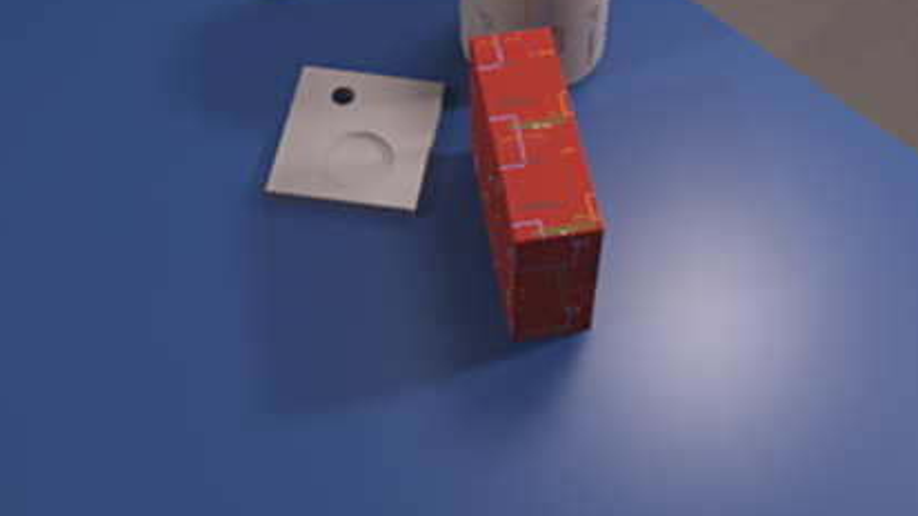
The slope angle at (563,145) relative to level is 0°.
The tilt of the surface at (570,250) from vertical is 0°.
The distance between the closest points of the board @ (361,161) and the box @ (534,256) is 1.9 cm.
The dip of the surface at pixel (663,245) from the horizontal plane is 0°.
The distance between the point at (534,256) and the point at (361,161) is 14.1 cm.
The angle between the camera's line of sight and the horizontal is 58°.
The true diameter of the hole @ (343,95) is 1.2 cm.
